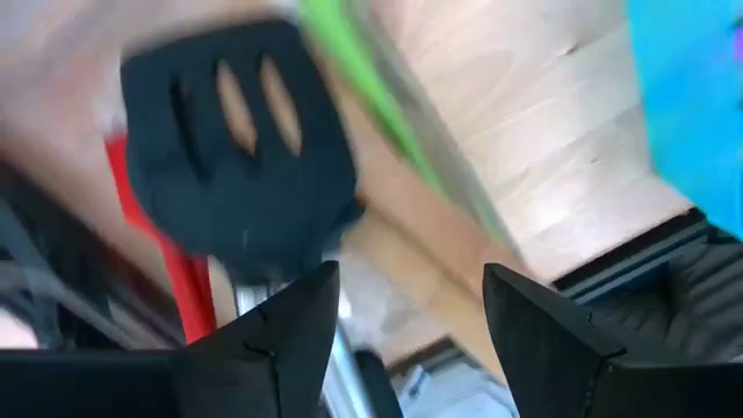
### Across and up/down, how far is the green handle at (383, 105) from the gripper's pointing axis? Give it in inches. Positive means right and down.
(-0.3, -1.7)

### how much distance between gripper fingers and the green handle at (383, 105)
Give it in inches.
3.6

